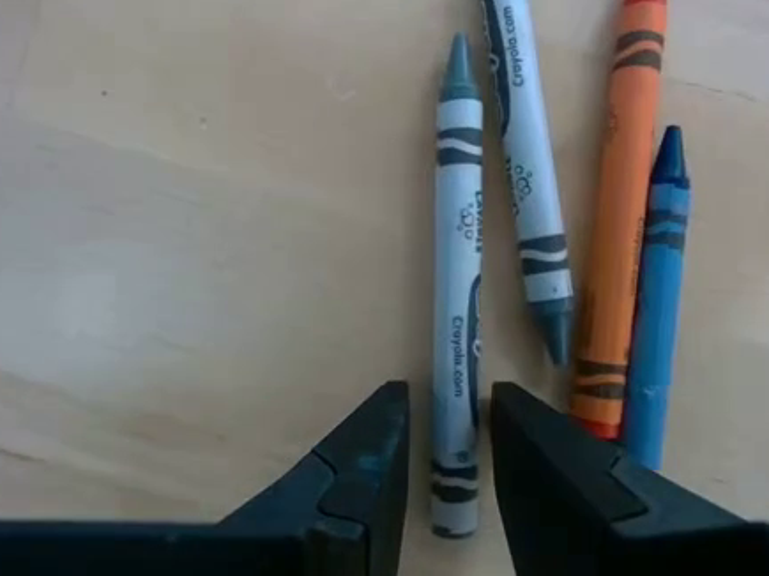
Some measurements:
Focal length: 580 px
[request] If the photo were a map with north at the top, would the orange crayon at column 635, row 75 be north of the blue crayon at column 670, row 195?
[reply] Yes.
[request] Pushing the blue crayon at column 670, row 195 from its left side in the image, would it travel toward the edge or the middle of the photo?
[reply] The edge.
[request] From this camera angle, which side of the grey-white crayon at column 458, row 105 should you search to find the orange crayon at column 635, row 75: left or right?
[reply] Right.
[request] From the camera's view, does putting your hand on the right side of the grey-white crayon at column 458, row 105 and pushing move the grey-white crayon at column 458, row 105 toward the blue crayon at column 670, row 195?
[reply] No.
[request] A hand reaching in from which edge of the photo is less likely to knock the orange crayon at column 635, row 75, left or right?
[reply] Left.
